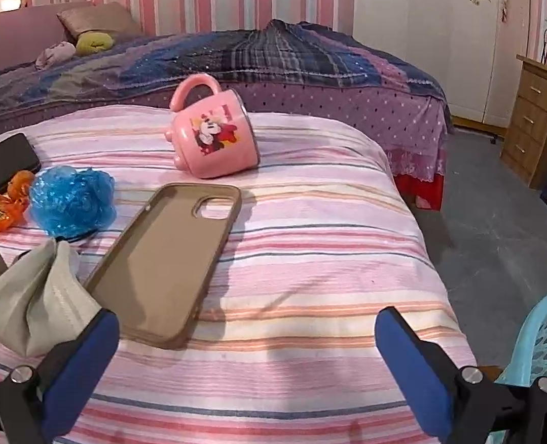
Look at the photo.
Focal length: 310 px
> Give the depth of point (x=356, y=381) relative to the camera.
~13.6 centimetres
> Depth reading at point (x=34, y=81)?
~88.2 centimetres
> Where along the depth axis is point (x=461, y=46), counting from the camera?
~173.8 centimetres
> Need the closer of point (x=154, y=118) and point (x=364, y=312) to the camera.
Point (x=364, y=312)
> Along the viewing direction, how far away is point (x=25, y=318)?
~12.9 centimetres
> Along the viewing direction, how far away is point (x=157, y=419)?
~11.7 centimetres
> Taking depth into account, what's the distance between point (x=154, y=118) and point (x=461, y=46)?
~237.5 centimetres
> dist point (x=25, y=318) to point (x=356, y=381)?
~18.2 centimetres
